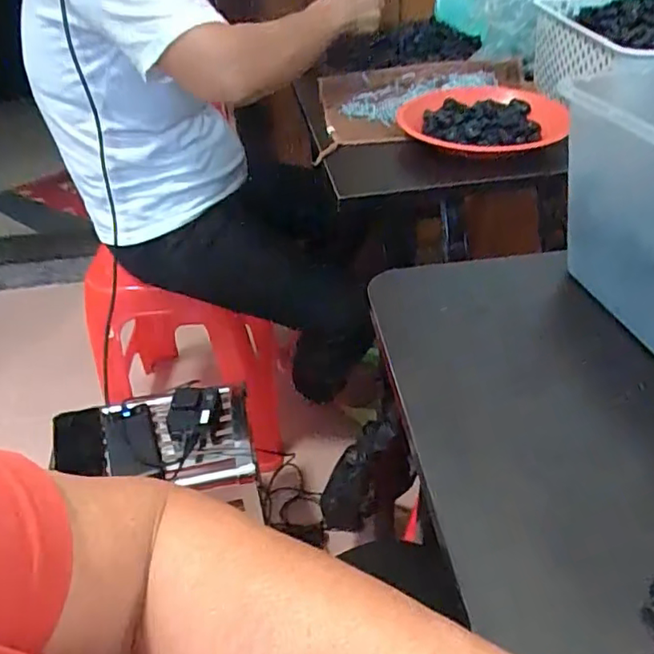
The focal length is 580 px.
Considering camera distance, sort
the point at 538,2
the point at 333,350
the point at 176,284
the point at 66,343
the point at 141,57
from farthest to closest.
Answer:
the point at 66,343 → the point at 333,350 → the point at 176,284 → the point at 538,2 → the point at 141,57

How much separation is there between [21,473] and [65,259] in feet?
5.87

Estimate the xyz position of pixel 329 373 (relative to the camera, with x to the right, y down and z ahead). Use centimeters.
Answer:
(0.6, 9.3, 115.5)

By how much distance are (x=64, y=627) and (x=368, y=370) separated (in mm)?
962

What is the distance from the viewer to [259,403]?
1.64 metres

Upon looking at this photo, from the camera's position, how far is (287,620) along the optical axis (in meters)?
0.24

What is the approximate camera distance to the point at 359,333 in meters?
1.09

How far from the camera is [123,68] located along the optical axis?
71.6cm

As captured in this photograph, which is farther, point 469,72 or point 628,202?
point 469,72

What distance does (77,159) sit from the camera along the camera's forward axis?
2.830 feet

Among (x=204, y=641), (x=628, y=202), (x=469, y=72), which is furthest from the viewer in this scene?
(x=469, y=72)

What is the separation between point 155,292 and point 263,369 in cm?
59.5

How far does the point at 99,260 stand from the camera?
3.315 feet

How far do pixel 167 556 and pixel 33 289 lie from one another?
70.55 inches

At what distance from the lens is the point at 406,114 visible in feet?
2.47

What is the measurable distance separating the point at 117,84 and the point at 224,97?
5.58 inches

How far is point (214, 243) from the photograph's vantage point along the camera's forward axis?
99.4 centimetres

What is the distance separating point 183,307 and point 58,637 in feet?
2.76

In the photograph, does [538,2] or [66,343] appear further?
[66,343]

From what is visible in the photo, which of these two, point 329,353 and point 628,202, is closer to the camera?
point 628,202

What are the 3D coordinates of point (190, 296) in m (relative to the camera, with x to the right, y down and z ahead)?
(-0.237, -0.054, 1.005)

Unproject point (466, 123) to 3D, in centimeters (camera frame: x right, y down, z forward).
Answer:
(16.8, -24.6, 70.0)

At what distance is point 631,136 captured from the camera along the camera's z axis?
0.35 m
